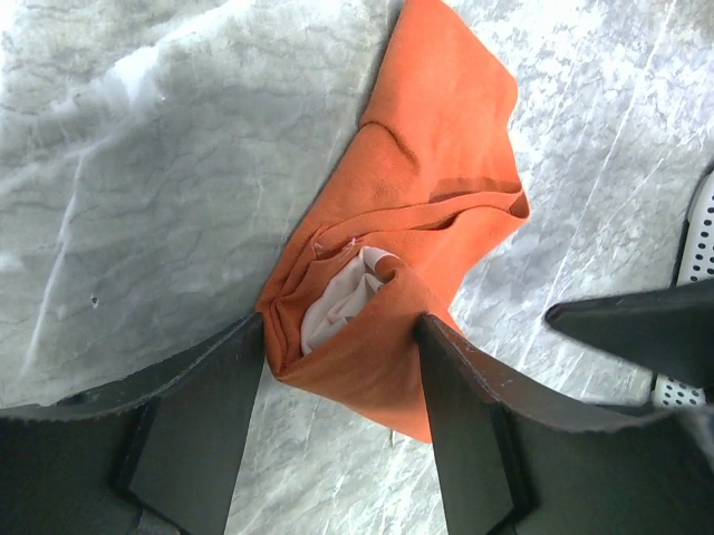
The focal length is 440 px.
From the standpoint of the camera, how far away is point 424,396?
0.143 metres

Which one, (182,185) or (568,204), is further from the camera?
(568,204)

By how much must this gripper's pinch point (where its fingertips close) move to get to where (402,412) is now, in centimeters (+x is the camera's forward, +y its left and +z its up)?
(0.9, -2.3, -3.4)

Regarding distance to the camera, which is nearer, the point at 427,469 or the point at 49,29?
the point at 49,29

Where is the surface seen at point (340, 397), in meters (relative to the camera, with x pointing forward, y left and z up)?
(0.152, 0.005, -0.044)

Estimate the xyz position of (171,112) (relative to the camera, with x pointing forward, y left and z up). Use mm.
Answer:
(118, 50, 43)

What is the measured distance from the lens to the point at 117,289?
0.122m

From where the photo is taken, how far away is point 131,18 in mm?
106

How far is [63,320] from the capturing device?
11.6 cm

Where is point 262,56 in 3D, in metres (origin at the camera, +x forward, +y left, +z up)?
(0.128, 0.027, 0.063)

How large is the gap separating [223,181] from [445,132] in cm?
8.9

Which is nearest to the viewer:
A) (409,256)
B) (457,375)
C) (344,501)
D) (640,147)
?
(457,375)

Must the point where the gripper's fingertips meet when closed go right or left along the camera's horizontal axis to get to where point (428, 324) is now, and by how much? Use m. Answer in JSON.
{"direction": "right", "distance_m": 0.029}

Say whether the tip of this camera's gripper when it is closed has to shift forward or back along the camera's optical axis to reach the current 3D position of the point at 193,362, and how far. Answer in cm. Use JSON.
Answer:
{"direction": "back", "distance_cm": 5.2}

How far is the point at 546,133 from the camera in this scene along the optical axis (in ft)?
0.746

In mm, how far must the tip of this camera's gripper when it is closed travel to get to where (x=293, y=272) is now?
23

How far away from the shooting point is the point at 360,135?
153 millimetres

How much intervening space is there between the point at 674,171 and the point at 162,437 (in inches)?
16.50

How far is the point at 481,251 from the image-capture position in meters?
0.198

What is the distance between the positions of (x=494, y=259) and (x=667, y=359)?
0.287 ft

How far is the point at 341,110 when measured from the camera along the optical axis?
150mm

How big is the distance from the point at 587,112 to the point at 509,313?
12.3 centimetres

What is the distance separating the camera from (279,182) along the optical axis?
0.469 ft

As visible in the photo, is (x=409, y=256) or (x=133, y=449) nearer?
(x=133, y=449)

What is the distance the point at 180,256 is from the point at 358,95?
0.081 meters

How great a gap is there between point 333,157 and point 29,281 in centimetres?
9.6

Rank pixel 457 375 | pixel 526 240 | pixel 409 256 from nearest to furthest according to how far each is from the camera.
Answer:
pixel 457 375
pixel 409 256
pixel 526 240
